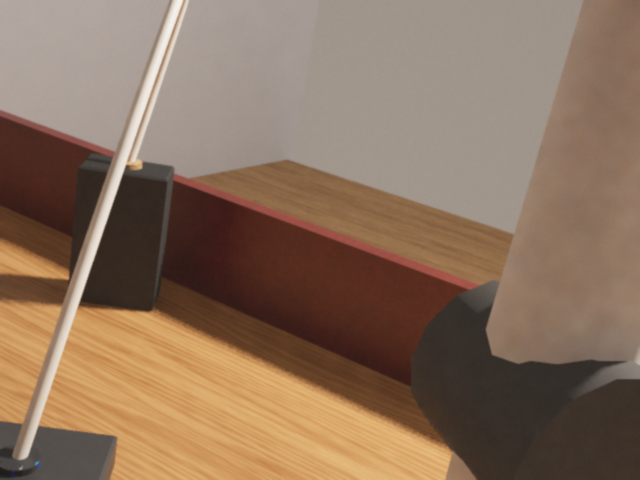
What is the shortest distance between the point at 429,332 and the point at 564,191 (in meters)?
0.119

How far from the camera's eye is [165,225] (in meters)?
0.852

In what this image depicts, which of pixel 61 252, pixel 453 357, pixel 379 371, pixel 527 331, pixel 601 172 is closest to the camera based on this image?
pixel 601 172

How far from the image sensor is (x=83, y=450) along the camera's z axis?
1.884 feet

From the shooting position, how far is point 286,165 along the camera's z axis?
5157mm

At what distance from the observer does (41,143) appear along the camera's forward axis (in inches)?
39.39

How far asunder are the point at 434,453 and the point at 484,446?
0.307m

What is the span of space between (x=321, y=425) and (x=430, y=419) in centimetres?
25.5

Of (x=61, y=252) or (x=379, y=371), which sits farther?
(x=61, y=252)

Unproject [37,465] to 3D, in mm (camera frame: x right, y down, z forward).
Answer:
(-181, 144, 546)

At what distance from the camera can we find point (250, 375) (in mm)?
767

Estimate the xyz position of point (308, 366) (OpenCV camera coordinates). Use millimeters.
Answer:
(-11, 119, 802)

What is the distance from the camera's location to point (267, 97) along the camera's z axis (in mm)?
4912

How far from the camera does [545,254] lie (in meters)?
0.391

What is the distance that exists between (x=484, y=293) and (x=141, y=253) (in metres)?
0.454

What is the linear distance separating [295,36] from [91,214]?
4295 mm

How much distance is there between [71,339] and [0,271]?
0.162 meters

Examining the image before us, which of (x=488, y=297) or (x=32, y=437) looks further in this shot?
(x=32, y=437)

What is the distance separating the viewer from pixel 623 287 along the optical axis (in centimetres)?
38.0

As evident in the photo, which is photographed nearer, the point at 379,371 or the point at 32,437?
the point at 32,437

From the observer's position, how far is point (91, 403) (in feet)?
2.229

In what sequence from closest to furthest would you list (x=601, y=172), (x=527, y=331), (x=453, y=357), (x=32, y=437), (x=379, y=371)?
(x=601, y=172) < (x=527, y=331) < (x=453, y=357) < (x=32, y=437) < (x=379, y=371)

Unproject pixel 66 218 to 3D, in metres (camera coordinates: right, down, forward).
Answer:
(-0.298, -0.025, 1.003)
